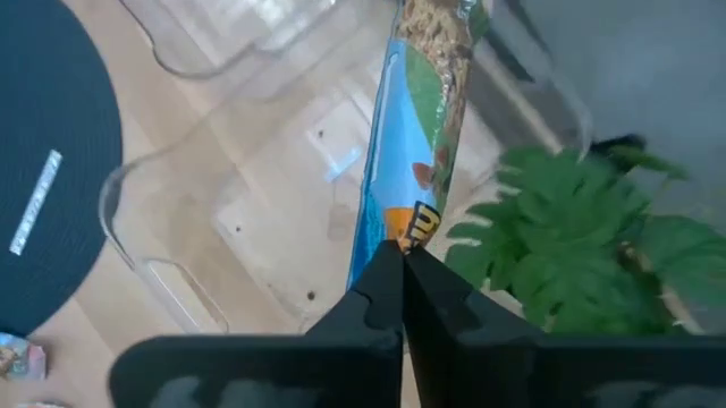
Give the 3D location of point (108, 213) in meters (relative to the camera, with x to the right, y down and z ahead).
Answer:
(-0.223, 0.009, 0.319)

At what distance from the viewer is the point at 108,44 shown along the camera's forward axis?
1.045ft

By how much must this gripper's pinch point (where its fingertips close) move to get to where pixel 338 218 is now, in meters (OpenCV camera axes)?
(-0.030, -0.006, 0.201)

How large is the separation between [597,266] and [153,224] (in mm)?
328

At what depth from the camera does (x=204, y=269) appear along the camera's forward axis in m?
0.317

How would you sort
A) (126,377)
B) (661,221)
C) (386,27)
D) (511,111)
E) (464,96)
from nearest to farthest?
(126,377), (464,96), (661,221), (511,111), (386,27)

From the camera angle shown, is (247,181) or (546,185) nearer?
(546,185)

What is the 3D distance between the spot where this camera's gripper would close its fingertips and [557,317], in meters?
0.112

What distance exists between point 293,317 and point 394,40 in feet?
0.838

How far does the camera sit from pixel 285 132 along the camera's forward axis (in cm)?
31.2

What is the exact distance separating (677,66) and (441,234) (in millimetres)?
293

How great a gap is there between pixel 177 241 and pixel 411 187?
27.8cm

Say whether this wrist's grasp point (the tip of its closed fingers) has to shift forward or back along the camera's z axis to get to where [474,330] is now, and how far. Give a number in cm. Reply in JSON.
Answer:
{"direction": "back", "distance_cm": 4.9}

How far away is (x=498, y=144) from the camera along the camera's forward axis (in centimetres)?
30.2

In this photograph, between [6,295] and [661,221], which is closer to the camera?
[661,221]

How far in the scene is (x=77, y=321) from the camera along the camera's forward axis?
32.1 cm

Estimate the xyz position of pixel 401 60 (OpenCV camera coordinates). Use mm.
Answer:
(12, -44, 113)

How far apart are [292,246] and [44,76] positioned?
0.267m

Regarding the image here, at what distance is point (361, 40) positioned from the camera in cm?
30.9

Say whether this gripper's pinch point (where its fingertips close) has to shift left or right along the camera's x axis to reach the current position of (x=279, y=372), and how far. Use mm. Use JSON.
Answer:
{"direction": "left", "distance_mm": 18}

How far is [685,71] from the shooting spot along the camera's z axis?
0.353 m

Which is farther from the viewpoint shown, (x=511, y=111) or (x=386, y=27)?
(x=386, y=27)

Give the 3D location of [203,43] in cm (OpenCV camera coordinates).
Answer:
(-13.8, -13.9, 31.5)

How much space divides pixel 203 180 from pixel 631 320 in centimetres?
31.2

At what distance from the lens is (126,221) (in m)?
0.319

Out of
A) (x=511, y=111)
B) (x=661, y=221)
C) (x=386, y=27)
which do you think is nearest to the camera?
(x=661, y=221)

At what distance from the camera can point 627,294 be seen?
0.173m
